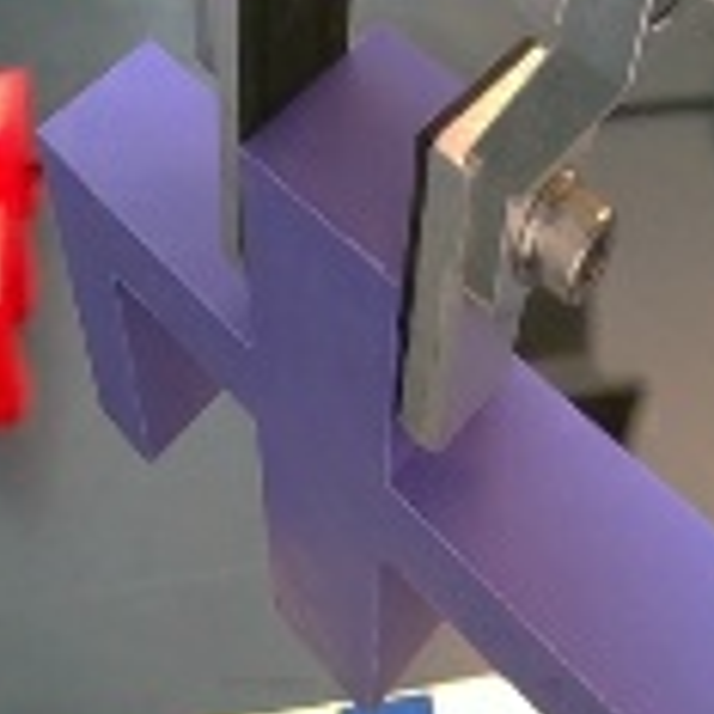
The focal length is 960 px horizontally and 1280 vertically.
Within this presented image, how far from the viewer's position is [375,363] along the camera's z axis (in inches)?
5.69

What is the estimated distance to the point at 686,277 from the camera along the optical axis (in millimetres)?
611

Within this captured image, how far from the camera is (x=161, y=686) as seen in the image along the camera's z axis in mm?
446

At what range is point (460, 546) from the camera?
0.503ft

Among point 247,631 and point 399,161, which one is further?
point 247,631

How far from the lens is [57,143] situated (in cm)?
20.0

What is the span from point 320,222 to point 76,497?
0.397m

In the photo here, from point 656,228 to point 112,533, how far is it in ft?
1.224

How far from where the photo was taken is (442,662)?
460 millimetres

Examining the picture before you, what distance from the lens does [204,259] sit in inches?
7.28

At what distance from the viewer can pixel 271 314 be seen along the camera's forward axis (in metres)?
0.161

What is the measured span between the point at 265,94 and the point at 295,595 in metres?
0.095

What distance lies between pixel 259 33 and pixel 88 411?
420 millimetres

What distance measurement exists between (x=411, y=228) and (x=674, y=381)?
0.469m

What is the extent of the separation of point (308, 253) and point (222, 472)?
1.251ft

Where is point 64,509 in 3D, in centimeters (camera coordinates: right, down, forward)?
(-15.6, 6.1, 49.7)

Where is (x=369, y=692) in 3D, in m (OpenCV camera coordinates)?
(0.003, 0.056, 0.209)

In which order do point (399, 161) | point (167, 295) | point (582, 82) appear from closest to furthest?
point (582, 82), point (399, 161), point (167, 295)

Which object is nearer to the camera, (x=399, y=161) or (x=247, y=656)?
(x=399, y=161)

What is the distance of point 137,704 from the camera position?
0.440m

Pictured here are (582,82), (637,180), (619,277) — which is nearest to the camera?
(582,82)

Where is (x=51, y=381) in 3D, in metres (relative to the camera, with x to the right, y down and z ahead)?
(-0.176, 0.011, 0.545)

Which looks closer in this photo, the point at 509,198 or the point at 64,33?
the point at 509,198
